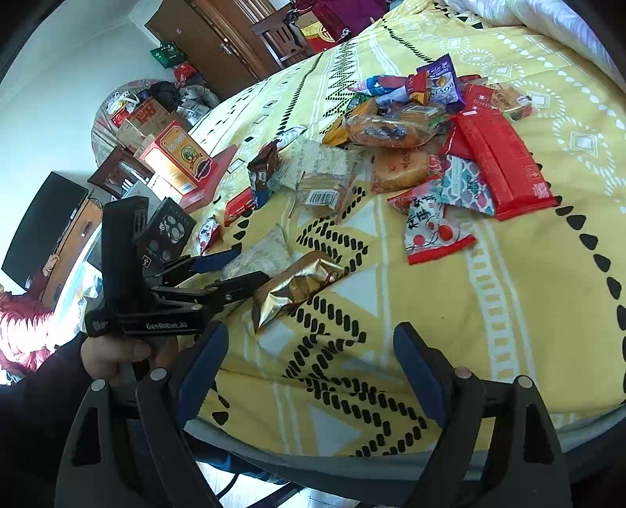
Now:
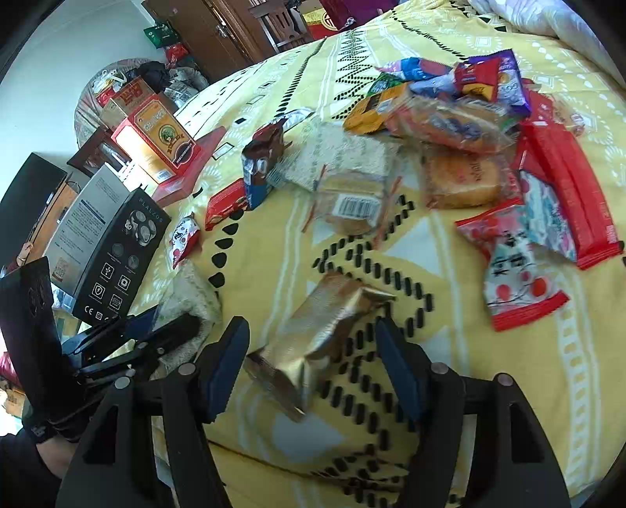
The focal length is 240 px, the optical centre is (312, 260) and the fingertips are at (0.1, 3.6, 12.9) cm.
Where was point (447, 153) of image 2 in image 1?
[388, 152]
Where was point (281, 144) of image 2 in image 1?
[276, 159]
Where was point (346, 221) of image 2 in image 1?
[316, 208]
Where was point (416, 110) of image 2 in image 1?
[355, 125]
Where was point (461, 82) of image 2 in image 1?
[408, 92]
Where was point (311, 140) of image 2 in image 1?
[296, 154]
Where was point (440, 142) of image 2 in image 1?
[377, 145]
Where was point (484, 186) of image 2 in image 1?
[410, 171]
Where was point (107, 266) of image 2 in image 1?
[145, 257]
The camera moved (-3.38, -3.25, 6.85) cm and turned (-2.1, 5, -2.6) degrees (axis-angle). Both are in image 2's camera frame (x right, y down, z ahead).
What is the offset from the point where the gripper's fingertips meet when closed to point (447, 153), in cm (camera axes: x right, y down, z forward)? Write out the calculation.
In image 1: (388, 152)
Lens distortion: too large to triangulate
Estimated depth ≈ 13.2 cm
Right of the camera ≈ 9.1 cm
Down from the camera ≈ -7.2 cm
Offset = (right, down, depth) − fingertips = (9.1, -7.2, 13.2) − (0.1, 3.6, 12.9) = (9.0, -10.8, 0.3) cm
Between the fingers? no
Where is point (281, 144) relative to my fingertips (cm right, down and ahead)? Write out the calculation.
In image 1: (276, 159)
Lens distortion: small
With the camera's turn undone = (276, 159) rotated by (2.1, -5, 2.6) degrees = (258, 145)
Parallax in x = 258 − 281 = -23 px
Pixels from centre = 258 − 312 = -54 px
Depth = (focal length × move right − pixels from centre × move ahead) / parallax = (240 × (-3.38) − (-54) × 6.85) / (-23) = (-811.2 − (-369.9)) / (-23) = -441.3 / (-23) = 19.2 cm
Right of the camera ≈ -2.7 cm
Down from the camera ≈ -10.1 cm
Offset = (right, down, depth) − fingertips = (-2.7, -10.1, 19.2) − (0.1, 3.6, 12.9) = (-2.8, -13.7, 6.3) cm
Between the fingers? no
